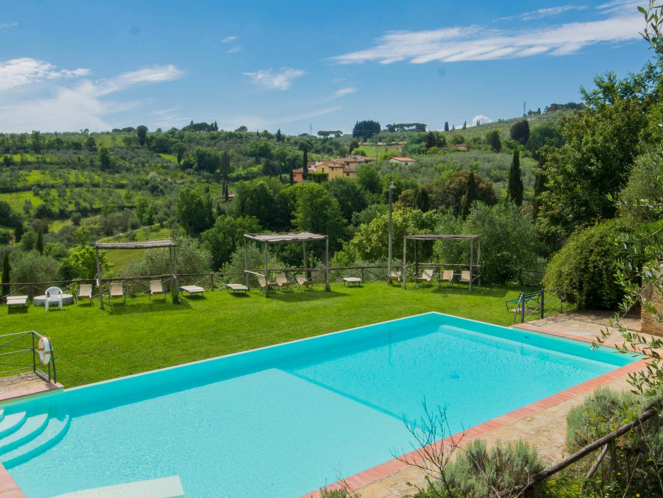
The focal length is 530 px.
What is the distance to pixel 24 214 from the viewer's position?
49.4m

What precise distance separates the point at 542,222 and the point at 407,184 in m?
30.7

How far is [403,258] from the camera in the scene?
696 inches

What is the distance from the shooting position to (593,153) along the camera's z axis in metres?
16.9

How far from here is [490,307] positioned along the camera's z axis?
569 inches

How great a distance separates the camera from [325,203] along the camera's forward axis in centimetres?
4663

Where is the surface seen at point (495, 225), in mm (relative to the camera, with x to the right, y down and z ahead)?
(5318, -824, 17494)

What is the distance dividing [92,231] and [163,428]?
144 ft

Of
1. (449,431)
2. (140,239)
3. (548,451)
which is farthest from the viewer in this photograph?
(140,239)

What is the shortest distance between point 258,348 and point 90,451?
4.17m

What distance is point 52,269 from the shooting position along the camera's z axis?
2410cm

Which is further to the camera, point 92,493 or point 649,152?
point 92,493

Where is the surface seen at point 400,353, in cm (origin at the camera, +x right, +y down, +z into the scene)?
(154, 230, 1226)

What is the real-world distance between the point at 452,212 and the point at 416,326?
10.5 meters

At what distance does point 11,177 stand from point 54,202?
28.6ft

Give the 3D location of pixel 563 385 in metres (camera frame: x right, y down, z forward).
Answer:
(4.27, 2.47, 10.18)

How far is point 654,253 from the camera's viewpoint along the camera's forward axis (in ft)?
9.87

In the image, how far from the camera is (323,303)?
51.3 feet

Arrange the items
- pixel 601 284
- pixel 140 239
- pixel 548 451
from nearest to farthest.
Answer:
1. pixel 548 451
2. pixel 601 284
3. pixel 140 239

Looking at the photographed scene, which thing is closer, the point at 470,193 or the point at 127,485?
the point at 127,485

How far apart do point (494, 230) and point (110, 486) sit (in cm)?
1381

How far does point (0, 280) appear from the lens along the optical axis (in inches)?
864
